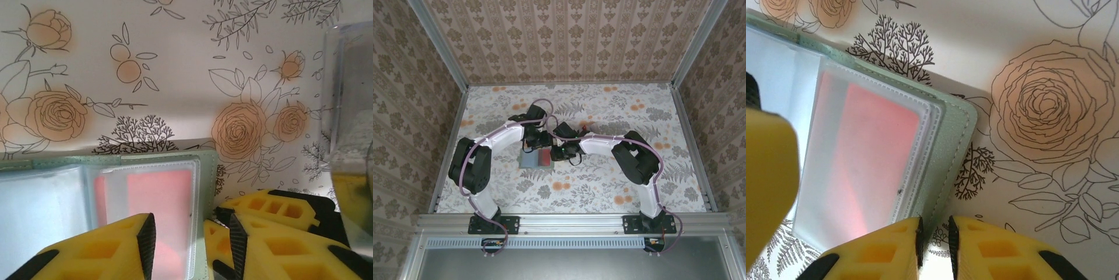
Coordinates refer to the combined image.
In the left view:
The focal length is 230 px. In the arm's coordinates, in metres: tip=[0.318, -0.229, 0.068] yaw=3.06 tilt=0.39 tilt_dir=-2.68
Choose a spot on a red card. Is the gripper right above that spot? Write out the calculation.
Red card: pixel (160, 192)
Going straight down, the gripper lands at: (167, 181)
Gap right in the image: about -0.004 m
Gap up in the image: about -0.006 m
Image right, in the arm's axes = (cos(yaw), sin(yaw)) = (cos(3.06), sin(3.06)) = (-0.997, 0.082)
Image up, in the arm's axes = (-sin(yaw), cos(yaw)) = (-0.082, -0.997)
Move = gap right * image right + gap up * image up = -0.004 * (-0.997, 0.082) + (-0.006) * (-0.082, -0.997) = (0.004, 0.006) m
New position = tip + move = (0.318, -0.229) + (0.004, 0.006) = (0.322, -0.223) m
Length of the move = sqrt(0.004^2 + 0.006^2) = 0.007 m
Lined up (within 0.02 m)? 0.007 < 0.02, so yes
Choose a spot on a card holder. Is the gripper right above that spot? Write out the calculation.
Card holder: pixel (117, 158)
Going straight down, the gripper lands at: (167, 181)
Gap right in the image: about -0.026 m
Gap up in the image: about 0.016 m
Image right, in the arm's axes = (cos(yaw), sin(yaw)) = (cos(3.06), sin(3.06)) = (-0.997, 0.082)
Image up, in the arm's axes = (-sin(yaw), cos(yaw)) = (-0.082, -0.997)
Move = gap right * image right + gap up * image up = -0.026 * (-0.997, 0.082) + 0.016 * (-0.082, -0.997) = (0.025, -0.018) m
New position = tip + move = (0.318, -0.229) + (0.025, -0.018) = (0.343, -0.247) m
Length of the move = sqrt(0.025^2 + (-0.018)^2) = 0.031 m
Lined up (within 0.02 m)? 0.031 >= 0.02, so no
